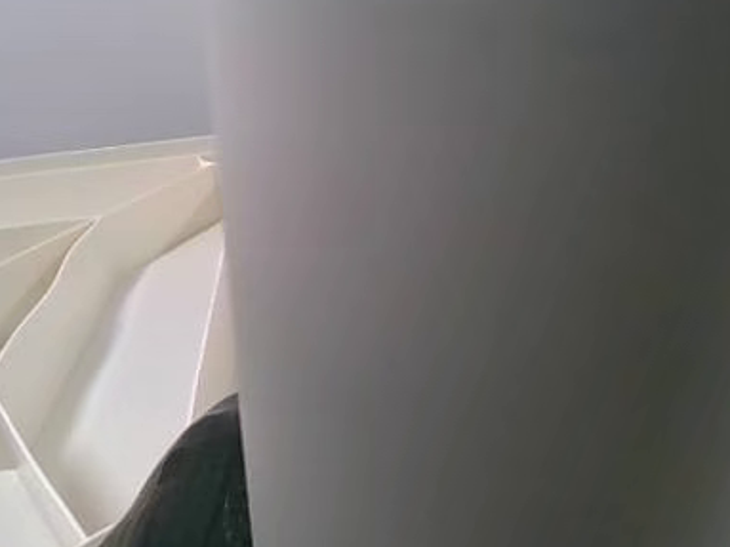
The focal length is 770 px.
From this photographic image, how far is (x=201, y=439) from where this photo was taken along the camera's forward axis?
6.9 cm

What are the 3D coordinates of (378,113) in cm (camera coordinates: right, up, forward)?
(0.1, 1.1, 5.2)

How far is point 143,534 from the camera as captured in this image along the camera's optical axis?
0.198 ft

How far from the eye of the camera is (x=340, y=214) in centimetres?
5.6

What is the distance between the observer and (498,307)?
53 mm

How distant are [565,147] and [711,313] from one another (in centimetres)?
1.5

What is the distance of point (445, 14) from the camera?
4.8 cm

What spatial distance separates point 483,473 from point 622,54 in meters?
0.032

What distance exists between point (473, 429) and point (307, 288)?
0.055 feet

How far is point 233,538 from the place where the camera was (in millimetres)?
60

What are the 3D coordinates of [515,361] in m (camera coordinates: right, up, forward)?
(0.011, -0.006, 0.054)

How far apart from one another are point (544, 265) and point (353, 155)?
0.015 meters

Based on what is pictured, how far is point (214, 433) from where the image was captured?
0.228 feet

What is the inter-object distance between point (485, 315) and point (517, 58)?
1.7 centimetres

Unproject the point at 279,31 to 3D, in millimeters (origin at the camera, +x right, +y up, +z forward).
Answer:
(-6, 17, 54)

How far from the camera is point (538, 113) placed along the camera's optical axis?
49 mm

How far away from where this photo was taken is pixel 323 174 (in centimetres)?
5.5
